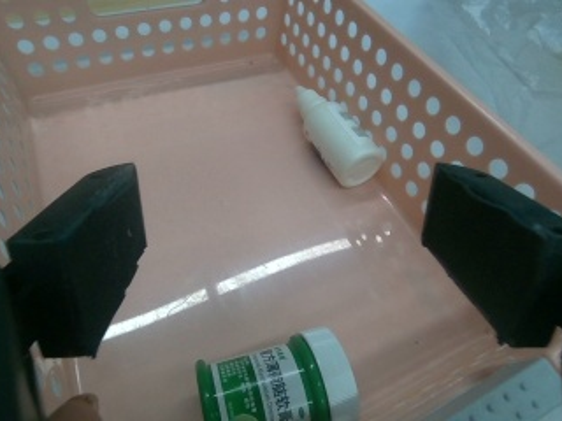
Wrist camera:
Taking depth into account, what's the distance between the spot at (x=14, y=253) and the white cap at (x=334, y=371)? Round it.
My estimate is 11 centimeters.

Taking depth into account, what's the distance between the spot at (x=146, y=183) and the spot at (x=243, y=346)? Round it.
My estimate is 11 centimeters.

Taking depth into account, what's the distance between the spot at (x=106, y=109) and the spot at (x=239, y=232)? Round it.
My estimate is 14 centimeters.

